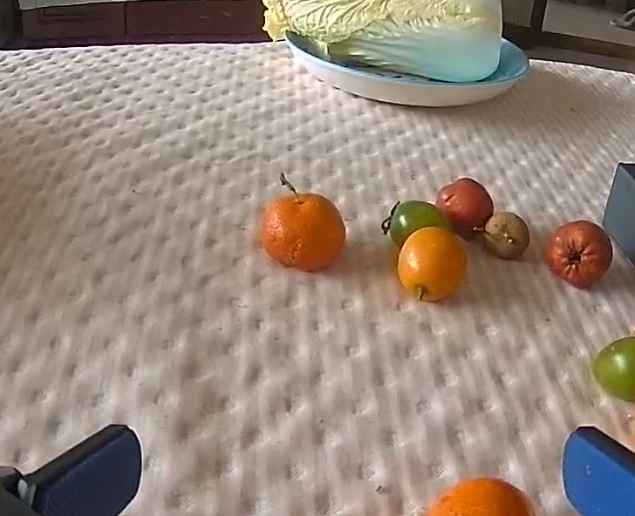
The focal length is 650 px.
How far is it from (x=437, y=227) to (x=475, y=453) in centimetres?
11.6

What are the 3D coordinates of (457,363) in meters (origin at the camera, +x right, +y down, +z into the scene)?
(0.057, 0.043, 0.260)

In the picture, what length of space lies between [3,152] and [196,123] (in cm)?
14.3

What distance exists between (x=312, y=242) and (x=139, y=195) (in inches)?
4.98

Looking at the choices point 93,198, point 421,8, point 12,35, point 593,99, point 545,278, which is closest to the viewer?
point 545,278

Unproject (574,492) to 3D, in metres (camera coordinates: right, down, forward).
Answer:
(0.058, 0.053, 0.132)

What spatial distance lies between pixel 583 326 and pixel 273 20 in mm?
361

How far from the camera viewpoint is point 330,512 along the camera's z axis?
0.197 m

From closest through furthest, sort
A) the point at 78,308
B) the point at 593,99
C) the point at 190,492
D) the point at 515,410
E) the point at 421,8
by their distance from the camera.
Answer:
the point at 190,492 < the point at 515,410 < the point at 78,308 < the point at 421,8 < the point at 593,99

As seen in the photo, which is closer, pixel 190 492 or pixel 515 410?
pixel 190 492

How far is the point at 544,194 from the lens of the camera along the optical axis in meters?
0.400

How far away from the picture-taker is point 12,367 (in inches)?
9.55

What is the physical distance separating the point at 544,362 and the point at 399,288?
0.253 feet

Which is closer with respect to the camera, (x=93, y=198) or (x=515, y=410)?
(x=515, y=410)

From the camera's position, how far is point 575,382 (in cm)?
25.3

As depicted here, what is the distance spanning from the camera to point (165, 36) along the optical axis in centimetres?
173.7

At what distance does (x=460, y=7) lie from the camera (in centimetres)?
49.5

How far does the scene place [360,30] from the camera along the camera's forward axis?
0.493m

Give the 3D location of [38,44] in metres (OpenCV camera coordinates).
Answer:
(-0.822, -0.628, 1.725)

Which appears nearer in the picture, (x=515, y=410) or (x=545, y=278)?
(x=515, y=410)

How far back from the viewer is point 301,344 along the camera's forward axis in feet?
0.878

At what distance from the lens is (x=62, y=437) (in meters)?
0.215

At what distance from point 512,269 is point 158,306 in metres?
0.175
